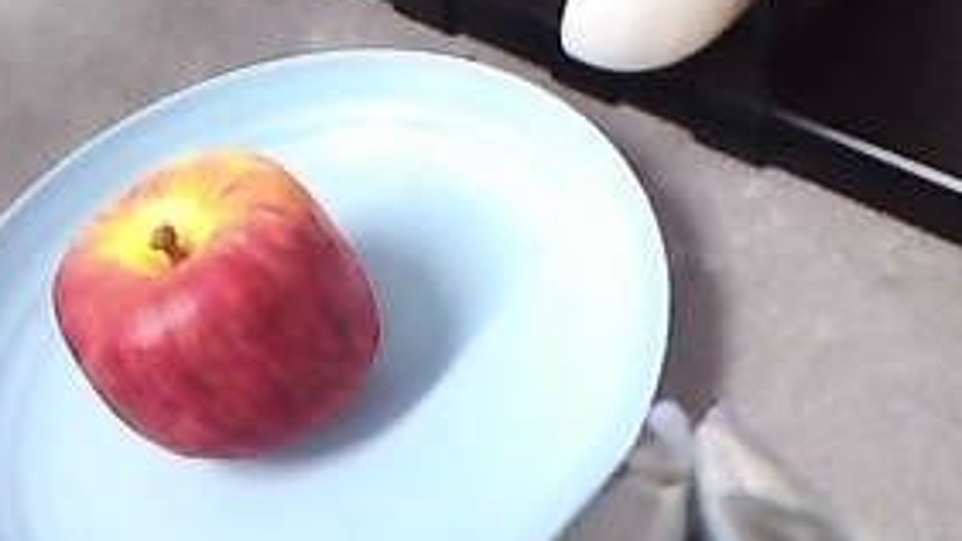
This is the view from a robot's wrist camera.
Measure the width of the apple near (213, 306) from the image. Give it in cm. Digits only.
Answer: 7
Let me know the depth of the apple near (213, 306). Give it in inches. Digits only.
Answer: 14
